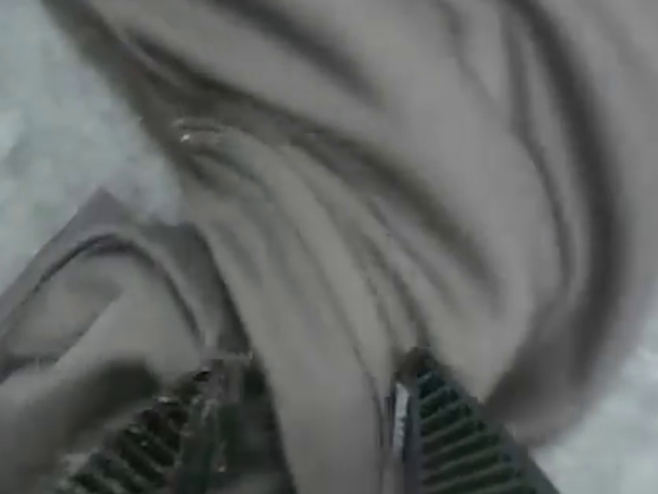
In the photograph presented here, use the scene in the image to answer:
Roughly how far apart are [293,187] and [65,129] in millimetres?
52

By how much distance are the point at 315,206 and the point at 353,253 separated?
12 millimetres

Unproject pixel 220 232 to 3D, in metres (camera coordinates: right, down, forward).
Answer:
(-0.022, -0.003, 0.146)

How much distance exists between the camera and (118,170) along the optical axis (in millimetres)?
155

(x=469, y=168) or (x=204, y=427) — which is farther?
(x=469, y=168)

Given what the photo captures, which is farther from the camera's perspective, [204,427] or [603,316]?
[603,316]

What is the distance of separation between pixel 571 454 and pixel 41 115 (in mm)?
145

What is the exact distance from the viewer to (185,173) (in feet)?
0.496

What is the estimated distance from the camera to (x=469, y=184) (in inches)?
5.82

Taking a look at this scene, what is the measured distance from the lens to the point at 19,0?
149mm

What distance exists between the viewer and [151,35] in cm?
14.6

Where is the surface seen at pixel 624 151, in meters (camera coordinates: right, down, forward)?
(0.061, -0.020, 0.154)

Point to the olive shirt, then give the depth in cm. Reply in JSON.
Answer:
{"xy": [447, 107], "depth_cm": 14.9}

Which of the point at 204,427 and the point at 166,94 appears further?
the point at 166,94

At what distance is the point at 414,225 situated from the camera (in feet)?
0.491

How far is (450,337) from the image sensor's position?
148 mm

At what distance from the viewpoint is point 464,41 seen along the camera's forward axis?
6.04 inches

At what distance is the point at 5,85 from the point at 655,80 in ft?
0.449
